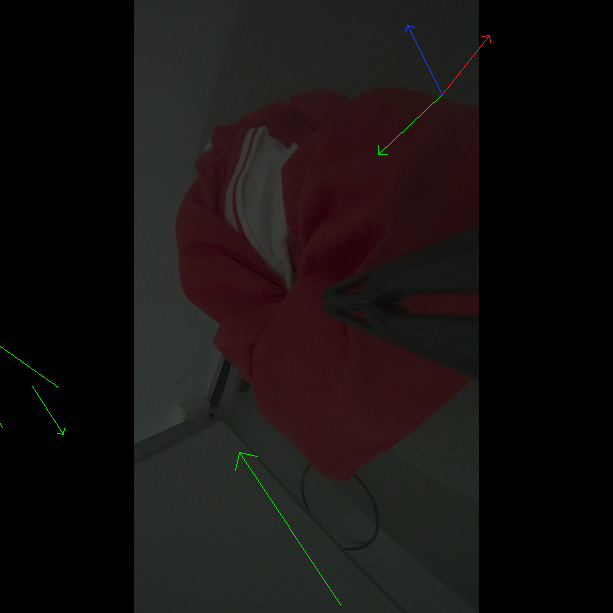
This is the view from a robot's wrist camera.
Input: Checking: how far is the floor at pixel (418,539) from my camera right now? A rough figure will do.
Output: Roughly 55 cm.
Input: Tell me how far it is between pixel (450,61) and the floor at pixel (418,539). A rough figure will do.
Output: Roughly 82 cm.
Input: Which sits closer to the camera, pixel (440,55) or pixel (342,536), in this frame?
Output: Pixel (440,55).
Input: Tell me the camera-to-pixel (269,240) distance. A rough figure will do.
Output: Roughly 16 cm.
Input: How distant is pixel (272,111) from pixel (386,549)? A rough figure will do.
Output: Roughly 88 cm.
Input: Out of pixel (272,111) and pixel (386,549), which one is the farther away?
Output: Pixel (386,549).
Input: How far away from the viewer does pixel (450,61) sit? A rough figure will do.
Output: Roughly 15 cm.
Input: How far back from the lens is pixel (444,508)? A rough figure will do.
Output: Roughly 51 cm.
